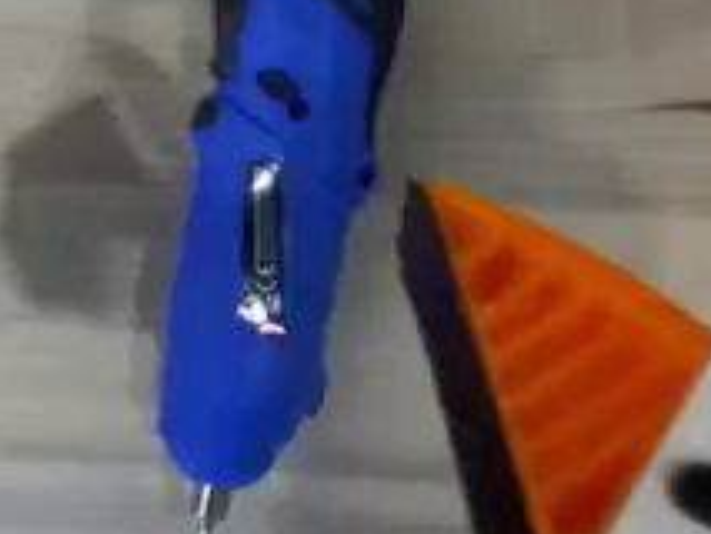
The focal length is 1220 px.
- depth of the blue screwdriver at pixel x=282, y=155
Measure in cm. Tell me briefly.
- The depth is 33.6 centimetres.
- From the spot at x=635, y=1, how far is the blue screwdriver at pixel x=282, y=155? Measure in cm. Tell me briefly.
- Approximately 12.4 centimetres.
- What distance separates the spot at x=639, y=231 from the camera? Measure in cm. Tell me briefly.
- It's about 39.8 centimetres away.
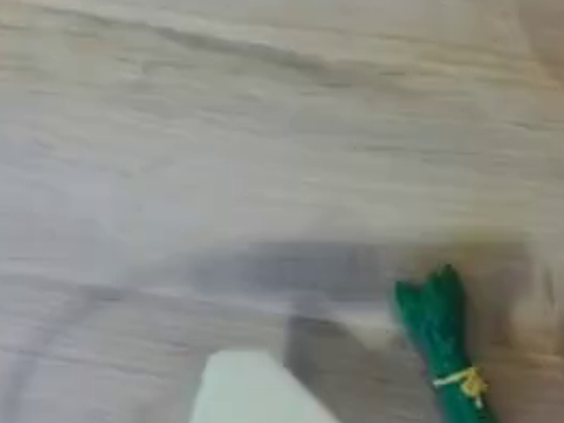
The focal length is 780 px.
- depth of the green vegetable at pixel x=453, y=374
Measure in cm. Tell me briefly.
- The depth is 37.2 centimetres.
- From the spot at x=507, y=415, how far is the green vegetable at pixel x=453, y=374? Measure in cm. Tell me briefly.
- Approximately 4.4 centimetres.
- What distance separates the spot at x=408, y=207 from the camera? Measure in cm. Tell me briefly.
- It's about 40.8 centimetres away.
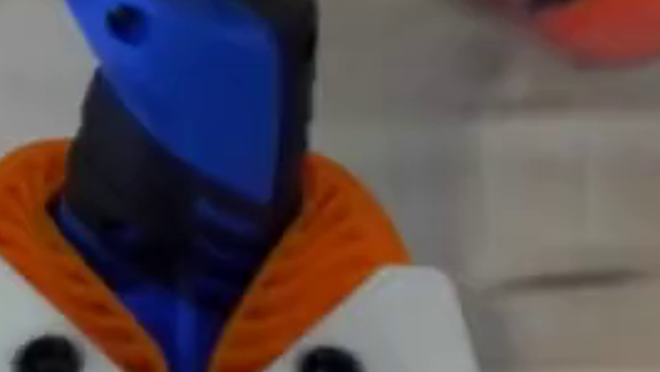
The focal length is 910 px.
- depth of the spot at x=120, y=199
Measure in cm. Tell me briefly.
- The depth is 16.2 centimetres.
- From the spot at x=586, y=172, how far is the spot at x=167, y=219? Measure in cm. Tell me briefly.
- Approximately 20.7 centimetres.
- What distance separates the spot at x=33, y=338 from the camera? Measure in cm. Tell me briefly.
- It's about 13.5 centimetres away.
